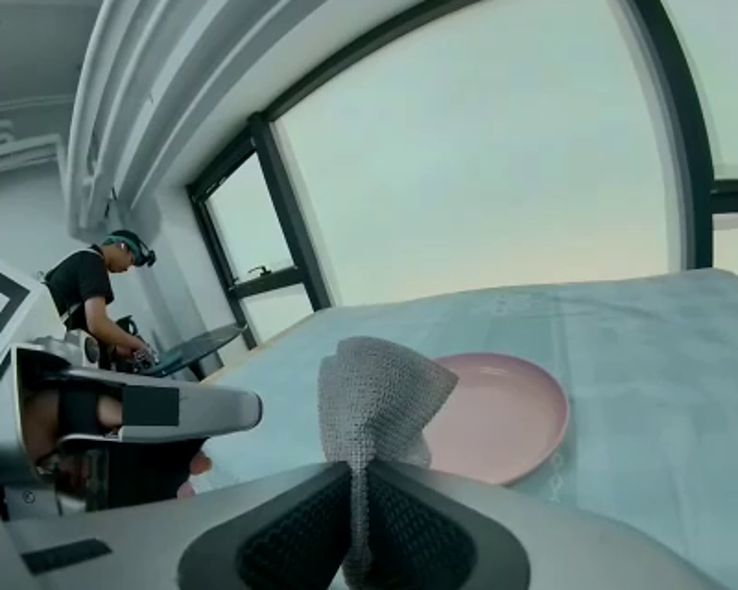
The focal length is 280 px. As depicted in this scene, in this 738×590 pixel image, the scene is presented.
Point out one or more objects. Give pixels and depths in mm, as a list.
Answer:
- grey knitted cloth (380, 386): 112 mm

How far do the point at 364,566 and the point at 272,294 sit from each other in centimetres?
182.2

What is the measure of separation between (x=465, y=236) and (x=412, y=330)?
0.585 meters

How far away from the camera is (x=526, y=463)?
8.68 inches

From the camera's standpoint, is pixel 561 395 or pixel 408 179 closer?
pixel 561 395

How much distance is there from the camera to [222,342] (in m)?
1.330

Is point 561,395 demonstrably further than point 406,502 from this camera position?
Yes

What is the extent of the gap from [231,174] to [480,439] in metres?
1.913

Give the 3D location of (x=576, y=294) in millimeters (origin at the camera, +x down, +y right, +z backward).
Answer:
(-12, 482, -568)

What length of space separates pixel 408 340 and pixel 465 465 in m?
0.368

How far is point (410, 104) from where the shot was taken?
99.1cm

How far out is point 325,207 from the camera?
1.372 m

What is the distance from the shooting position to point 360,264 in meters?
1.382

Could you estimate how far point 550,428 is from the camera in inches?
9.80

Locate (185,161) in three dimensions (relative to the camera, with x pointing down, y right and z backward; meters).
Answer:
(-0.836, -1.096, -1.444)

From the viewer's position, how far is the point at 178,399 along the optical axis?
4.37 inches

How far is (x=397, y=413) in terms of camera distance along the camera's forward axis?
111mm

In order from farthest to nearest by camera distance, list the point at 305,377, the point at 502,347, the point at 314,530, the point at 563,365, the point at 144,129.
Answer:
the point at 144,129, the point at 305,377, the point at 502,347, the point at 563,365, the point at 314,530
